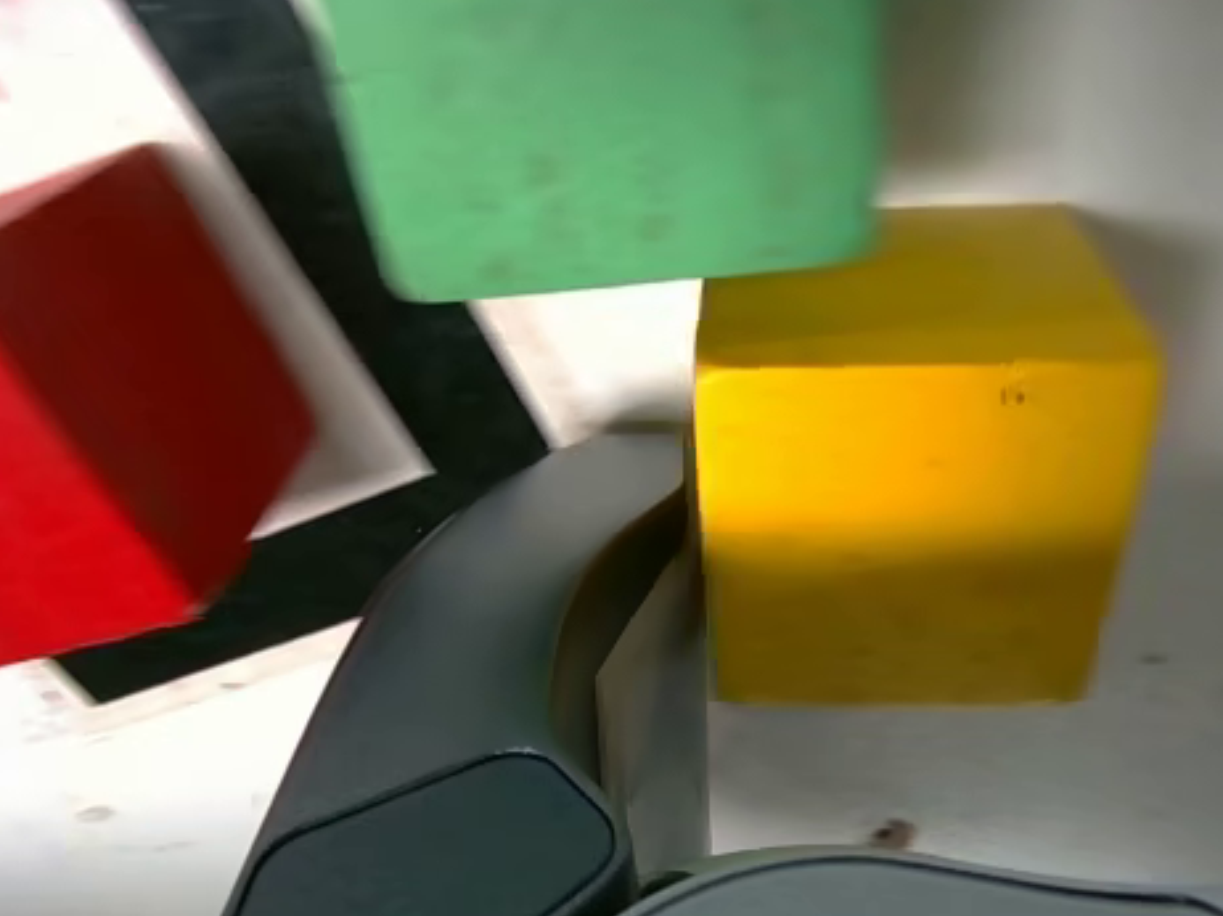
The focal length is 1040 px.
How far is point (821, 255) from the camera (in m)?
0.086
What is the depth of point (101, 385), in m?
0.107
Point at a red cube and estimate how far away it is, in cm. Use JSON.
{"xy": [72, 416], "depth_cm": 10.3}
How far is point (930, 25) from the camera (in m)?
0.104
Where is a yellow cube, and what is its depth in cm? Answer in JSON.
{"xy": [930, 409], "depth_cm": 8.5}
